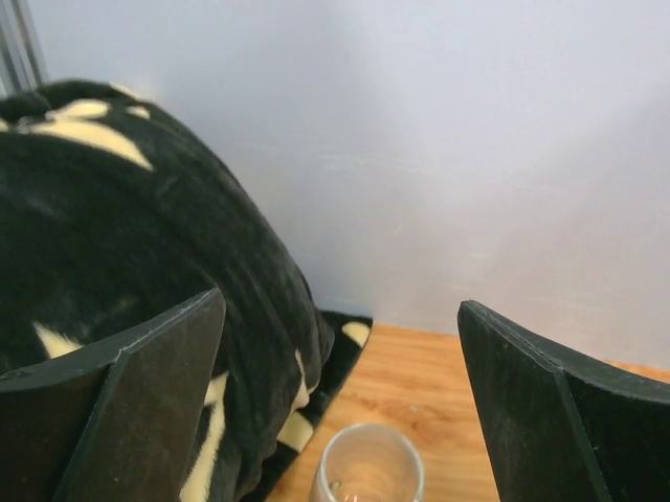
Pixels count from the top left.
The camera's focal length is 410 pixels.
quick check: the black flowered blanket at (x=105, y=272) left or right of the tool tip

left

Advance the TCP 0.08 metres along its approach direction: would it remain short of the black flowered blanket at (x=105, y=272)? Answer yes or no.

No.

